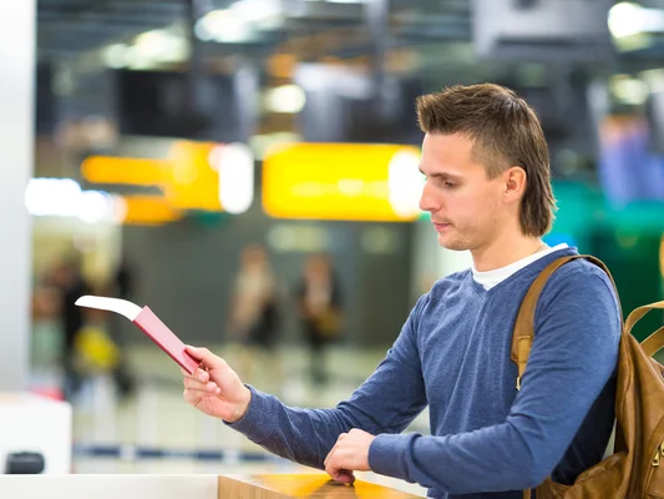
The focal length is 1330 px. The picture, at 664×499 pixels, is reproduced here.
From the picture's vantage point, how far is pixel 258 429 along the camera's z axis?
2860mm

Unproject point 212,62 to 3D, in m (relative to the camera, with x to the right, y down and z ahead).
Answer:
(-1.70, -2.65, 18.96)

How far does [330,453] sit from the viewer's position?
2.62 meters

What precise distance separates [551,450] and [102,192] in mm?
30153

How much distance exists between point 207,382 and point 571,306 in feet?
2.59

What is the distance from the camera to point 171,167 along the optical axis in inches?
906

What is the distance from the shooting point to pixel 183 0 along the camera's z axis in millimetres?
14760

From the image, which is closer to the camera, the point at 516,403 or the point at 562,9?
the point at 516,403

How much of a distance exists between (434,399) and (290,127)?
22228 mm

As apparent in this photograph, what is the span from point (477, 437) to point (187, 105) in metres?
11.0

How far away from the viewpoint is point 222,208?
22.1m

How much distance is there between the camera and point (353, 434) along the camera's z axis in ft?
8.44

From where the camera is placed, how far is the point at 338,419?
294 cm

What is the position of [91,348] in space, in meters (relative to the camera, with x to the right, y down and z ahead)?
(-3.50, 1.44, 19.40)

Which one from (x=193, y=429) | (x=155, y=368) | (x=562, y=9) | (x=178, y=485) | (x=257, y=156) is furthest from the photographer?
(x=257, y=156)

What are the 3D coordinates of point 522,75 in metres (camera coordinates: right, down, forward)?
(3.00, -2.74, 20.96)

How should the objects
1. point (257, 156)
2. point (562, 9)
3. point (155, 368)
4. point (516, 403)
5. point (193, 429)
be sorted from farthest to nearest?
point (257, 156)
point (155, 368)
point (193, 429)
point (562, 9)
point (516, 403)

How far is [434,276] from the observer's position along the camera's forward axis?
30200 mm

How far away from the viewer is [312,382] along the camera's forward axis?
22063mm

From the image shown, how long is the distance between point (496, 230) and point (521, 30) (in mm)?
7077

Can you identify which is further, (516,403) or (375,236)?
(375,236)

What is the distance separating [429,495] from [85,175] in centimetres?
2556

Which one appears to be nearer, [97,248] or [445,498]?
[445,498]
